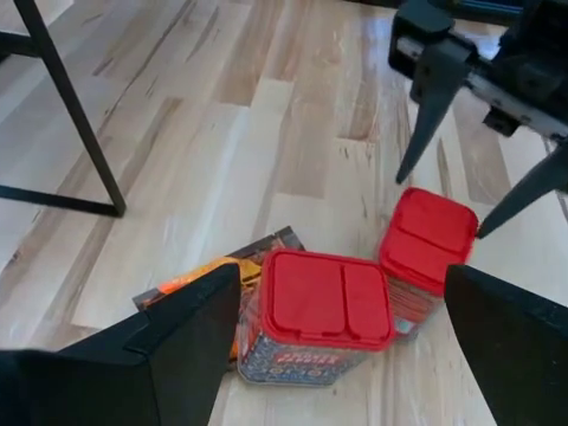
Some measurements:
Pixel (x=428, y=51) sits 22.4 cm from the camera.
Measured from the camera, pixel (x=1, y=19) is 19.9 cm away.
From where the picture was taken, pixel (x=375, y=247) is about 30.5 cm away.
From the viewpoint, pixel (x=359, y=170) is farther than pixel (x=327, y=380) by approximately 13.3 cm.
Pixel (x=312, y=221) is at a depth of 31.7 cm.
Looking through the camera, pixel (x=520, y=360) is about 7.0 cm away.
